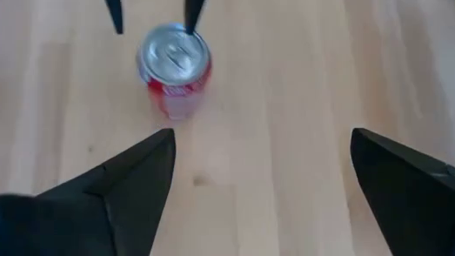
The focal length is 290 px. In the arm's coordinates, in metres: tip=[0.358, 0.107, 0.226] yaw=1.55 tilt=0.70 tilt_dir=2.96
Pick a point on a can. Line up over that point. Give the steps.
Can: pixel (174, 60)
Where the gripper would land: (219, 181)
Error right in the image: about -0.049 m
Error up in the image: about 0.086 m
Image right, in the arm's axes = (cos(yaw), sin(yaw)) = (cos(1.55), sin(1.55)) = (0.021, 1.000)
Image up, in the arm's axes = (-sin(yaw), cos(yaw)) = (-1.000, 0.021)
Move = error right * image right + error up * image up = -0.049 * (0.021, 1.000) + 0.086 * (-1.000, 0.021) = (-0.087, -0.047) m
New position = tip + move = (0.358, 0.107) + (-0.087, -0.047) = (0.271, 0.060) m
Distance to move = sqrt((-0.087)^2 + (-0.047)^2) = 0.099 m
Lined up to begin with (within 0.02 m)? 0.099 >= 0.02, so no
